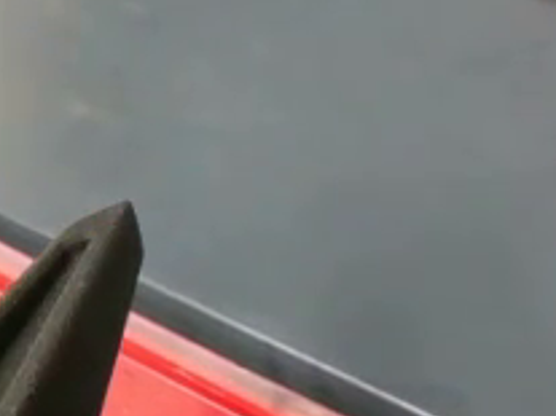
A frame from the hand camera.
[request] Distance from the spot at 130,116 to the spot at 447,140, in metres?
[reply] 0.079
[request] What distance separates the spot at 167,258 from the camera, in metres?
[reply] 0.200
[request] What's the distance from my viewpoint to the spot at 447,140, in metres?
[reply] 0.211
[request] Estimate the distance from the camera to the spot at 291,183. [metres]
[reply] 0.208
[request] what depth is the spot at 406,116 at
[metres]
[reply] 0.218
[request] From the spot at 167,154, how far is the spot at 406,116, in metres?
[reply] 0.059
[request] From this vantage point, how far off is the spot at 130,116, in metres?
[reply] 0.230
